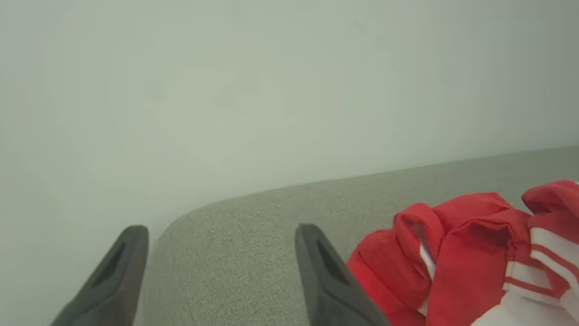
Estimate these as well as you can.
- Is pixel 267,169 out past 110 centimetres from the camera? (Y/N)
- N
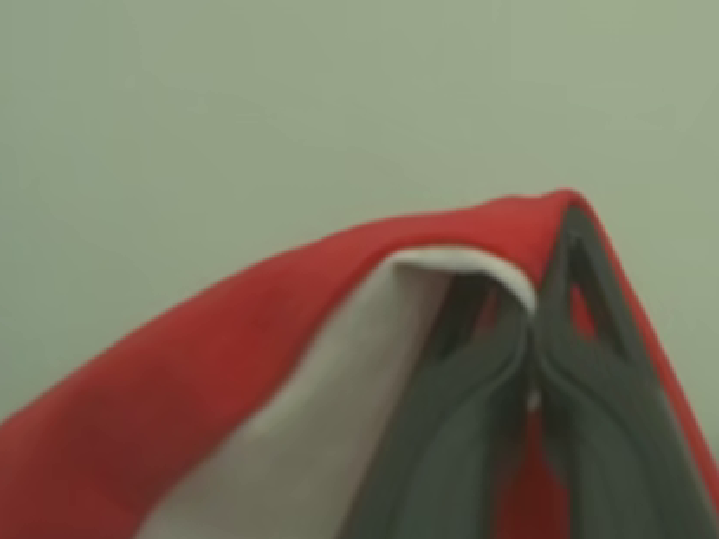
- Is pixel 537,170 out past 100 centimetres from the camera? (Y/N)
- N
